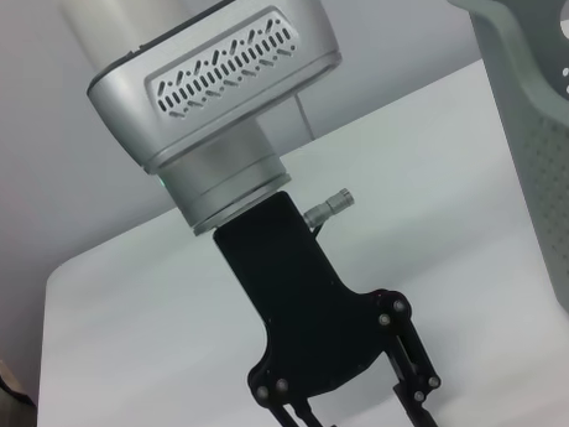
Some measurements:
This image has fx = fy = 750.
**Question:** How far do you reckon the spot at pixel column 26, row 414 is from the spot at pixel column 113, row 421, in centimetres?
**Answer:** 138.8

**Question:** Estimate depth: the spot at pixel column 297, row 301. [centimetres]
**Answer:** 34.1

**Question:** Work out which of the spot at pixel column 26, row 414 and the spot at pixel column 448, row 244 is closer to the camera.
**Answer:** spot at pixel column 448, row 244

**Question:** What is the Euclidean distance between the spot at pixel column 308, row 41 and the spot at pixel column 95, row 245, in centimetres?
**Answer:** 50.8

